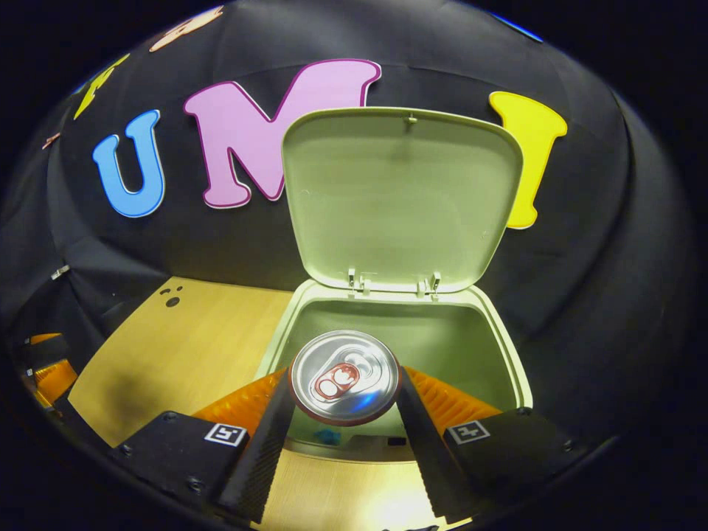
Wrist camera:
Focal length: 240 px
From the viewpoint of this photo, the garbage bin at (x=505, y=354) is 15.8 cm away.
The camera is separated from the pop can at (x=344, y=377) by 11.6 cm.
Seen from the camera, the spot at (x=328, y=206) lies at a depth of 19.7 cm.
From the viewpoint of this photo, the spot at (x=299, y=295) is 24.2 cm away.
